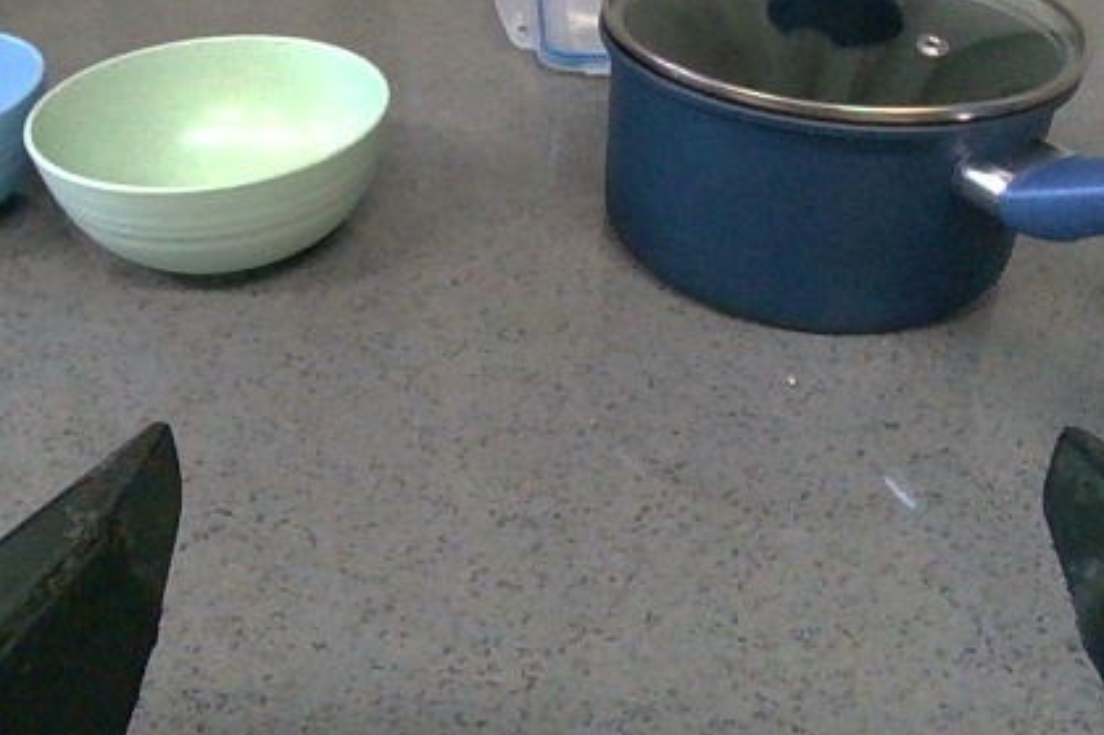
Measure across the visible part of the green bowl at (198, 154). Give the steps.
Actual size: about 12.4 cm
Opposite edges: (30, 155), (380, 155)
Apparent size = 380 - 30 = 350 px
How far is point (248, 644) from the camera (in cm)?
25.7
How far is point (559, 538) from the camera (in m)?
0.284
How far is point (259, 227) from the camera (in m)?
0.363
